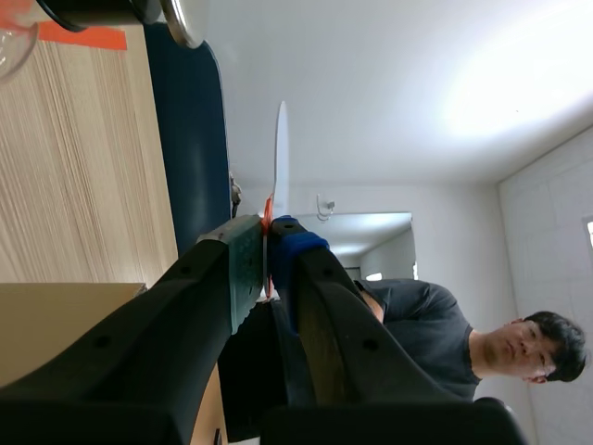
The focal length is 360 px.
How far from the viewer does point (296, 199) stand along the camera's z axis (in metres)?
2.762

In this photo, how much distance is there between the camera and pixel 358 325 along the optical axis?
0.071m

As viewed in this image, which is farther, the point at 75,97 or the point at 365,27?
the point at 365,27

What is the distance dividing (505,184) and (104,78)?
2867 millimetres

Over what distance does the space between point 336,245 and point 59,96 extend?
119.62 inches

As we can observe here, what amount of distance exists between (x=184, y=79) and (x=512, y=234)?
2678 mm

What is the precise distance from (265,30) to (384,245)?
7.835 feet

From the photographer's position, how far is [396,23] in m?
1.203

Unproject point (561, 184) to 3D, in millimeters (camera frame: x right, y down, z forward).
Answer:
(1542, -211, 2122)

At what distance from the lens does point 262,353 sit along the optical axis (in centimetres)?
110.0

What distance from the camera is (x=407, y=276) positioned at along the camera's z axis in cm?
278.6

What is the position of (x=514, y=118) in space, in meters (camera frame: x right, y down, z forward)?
(1.082, -0.520, 1.823)

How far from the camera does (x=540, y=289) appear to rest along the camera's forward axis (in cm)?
231.5

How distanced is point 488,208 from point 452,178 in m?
0.381

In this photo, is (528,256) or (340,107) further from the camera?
(528,256)

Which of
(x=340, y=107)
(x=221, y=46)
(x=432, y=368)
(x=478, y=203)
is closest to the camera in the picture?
(x=432, y=368)

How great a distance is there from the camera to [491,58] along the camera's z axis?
4.547 ft

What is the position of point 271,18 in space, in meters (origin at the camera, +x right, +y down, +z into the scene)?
(-0.096, -0.647, 1.149)

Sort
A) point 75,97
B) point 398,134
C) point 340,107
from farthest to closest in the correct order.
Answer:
point 398,134 > point 340,107 > point 75,97

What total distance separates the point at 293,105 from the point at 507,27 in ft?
2.884

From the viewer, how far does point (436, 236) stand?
2.695 meters

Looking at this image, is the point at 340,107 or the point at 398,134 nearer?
the point at 340,107

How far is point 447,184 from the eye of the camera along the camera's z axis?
2.754 metres
